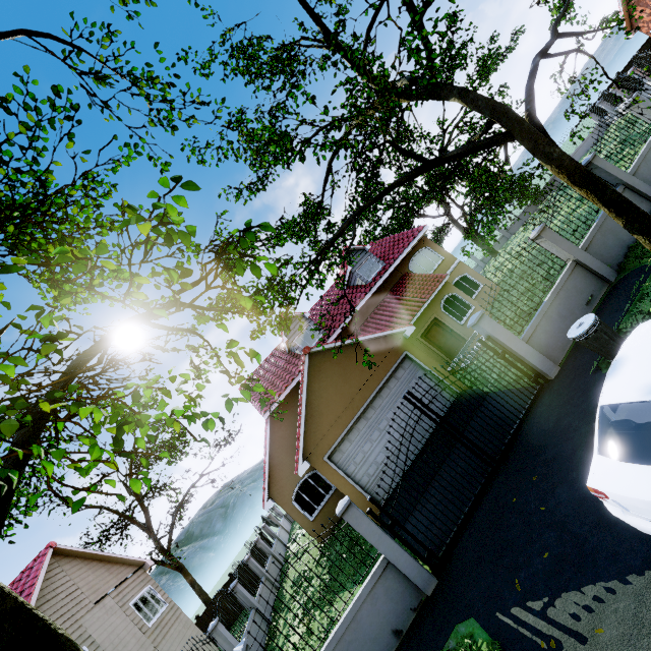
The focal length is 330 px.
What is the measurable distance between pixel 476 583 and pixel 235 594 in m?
13.6

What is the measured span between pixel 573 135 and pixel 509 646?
13687mm

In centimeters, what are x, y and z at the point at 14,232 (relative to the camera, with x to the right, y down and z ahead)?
(-494, -148, 518)

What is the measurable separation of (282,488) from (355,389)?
8026 mm

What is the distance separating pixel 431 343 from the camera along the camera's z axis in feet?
56.6

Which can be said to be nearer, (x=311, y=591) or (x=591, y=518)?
(x=591, y=518)

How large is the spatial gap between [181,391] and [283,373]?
53.7 feet

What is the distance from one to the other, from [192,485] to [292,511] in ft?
40.6

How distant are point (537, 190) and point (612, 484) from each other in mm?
35202

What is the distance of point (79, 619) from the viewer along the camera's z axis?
40.9 feet

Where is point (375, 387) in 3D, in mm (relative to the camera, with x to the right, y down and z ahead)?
(1929, 2357, 12469)

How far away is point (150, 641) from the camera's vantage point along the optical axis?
13.9m

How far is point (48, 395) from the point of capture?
2695 millimetres

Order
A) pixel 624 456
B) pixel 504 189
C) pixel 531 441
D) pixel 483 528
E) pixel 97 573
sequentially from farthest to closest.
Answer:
1. pixel 97 573
2. pixel 504 189
3. pixel 531 441
4. pixel 483 528
5. pixel 624 456

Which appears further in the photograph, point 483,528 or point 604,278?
point 604,278

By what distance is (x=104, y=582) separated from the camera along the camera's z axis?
14.7 meters

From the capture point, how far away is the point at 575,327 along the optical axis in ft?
23.1

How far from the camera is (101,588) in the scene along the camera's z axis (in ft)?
47.0

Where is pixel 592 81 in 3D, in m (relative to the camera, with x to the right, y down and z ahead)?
(8.43, -7.69, 10.27)

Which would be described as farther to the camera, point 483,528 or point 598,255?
point 598,255

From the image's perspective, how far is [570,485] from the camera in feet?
18.5

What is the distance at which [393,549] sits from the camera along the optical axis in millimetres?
7008

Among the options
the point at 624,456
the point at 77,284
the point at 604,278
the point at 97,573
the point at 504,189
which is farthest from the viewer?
the point at 97,573
